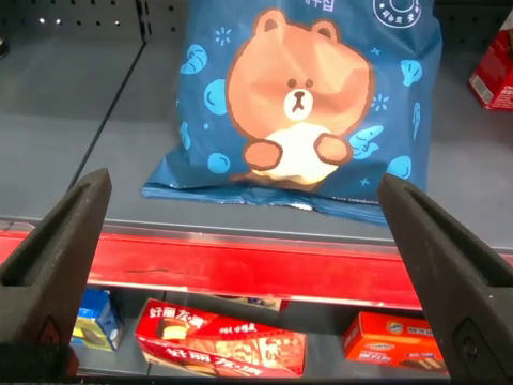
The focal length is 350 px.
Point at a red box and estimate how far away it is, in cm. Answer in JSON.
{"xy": [207, 343], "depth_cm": 45.3}
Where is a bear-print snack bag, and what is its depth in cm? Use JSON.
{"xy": [310, 71], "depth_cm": 17.2}
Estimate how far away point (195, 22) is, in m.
0.185
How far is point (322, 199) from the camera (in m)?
0.221
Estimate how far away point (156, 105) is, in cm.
30.9
